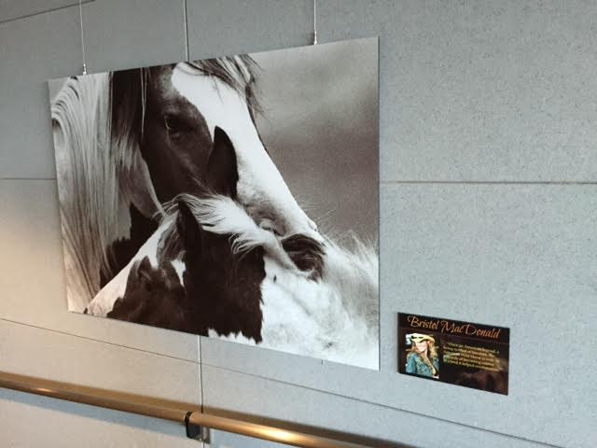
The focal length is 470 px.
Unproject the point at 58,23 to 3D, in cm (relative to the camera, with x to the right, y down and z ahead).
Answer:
(-110, -92, 214)

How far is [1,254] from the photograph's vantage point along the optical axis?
8.22 feet

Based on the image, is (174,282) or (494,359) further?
(174,282)

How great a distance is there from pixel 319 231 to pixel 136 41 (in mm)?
1136

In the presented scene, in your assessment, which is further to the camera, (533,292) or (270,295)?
(270,295)

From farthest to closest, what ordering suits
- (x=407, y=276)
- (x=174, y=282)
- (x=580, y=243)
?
(x=174, y=282)
(x=407, y=276)
(x=580, y=243)

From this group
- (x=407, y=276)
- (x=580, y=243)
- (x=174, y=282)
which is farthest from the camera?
(x=174, y=282)

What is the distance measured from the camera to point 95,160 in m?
2.10

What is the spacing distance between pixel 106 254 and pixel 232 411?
90cm

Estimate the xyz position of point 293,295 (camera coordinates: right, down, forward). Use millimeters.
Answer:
(-19, 263, 1720)

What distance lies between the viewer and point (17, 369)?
262cm

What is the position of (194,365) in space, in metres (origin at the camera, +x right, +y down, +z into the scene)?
(-0.46, 0.62, 2.05)

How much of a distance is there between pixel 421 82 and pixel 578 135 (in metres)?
0.47

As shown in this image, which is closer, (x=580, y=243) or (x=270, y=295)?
(x=580, y=243)

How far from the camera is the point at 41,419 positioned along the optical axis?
2588 mm

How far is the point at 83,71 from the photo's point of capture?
211cm

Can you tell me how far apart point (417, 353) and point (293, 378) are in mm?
515

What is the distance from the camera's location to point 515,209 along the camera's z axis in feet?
4.49

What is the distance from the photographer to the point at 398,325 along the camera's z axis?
1.57 meters

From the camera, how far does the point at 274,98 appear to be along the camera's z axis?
165 cm

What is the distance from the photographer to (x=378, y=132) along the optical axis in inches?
59.3

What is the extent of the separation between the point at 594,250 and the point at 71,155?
2.10 m

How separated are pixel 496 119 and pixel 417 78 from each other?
0.89ft
